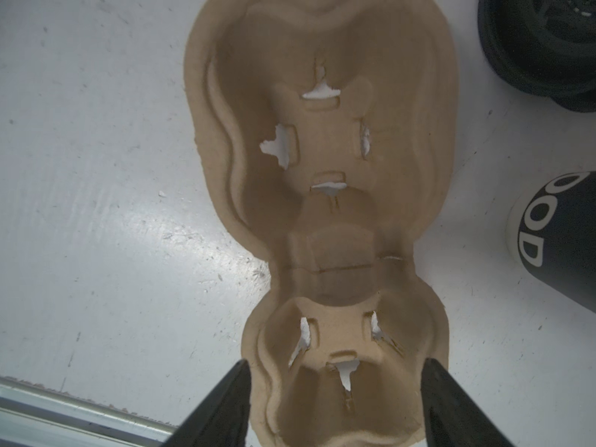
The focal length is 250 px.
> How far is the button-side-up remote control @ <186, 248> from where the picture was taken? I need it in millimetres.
Can't see any button-side-up remote control
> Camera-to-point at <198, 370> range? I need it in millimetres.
171 millimeters
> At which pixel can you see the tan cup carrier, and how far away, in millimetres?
<319, 216>, 119 millimeters
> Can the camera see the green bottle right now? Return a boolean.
False
